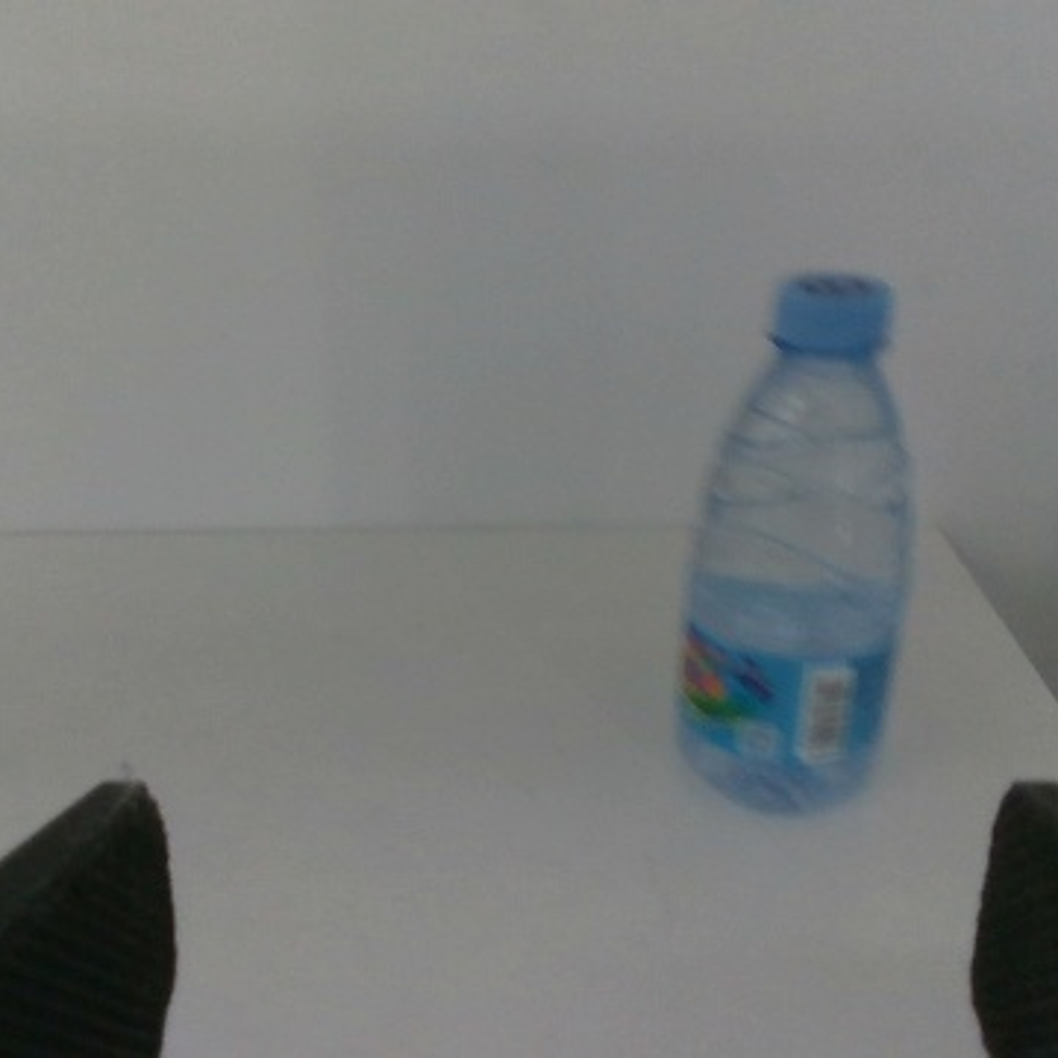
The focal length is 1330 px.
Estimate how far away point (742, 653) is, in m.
0.386
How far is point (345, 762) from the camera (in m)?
0.441
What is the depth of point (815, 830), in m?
0.413
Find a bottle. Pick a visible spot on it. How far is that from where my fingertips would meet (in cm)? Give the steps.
Where the fingertips would meet: at (579, 880), depth ≈ 11.9 cm
Bottle: at (803, 539), depth ≈ 36.8 cm
Forward = object depth − fingertip depth = 36.8 − 11.9 = 24.9 cm
Right of the fingertips ≈ 7.6 cm
Down from the fingertips ≈ -2.8 cm
Straight-line distance = √(forward² + right² + down²) = √(24.9² + 7.6² + (-2.8)²) = 26.2 cm
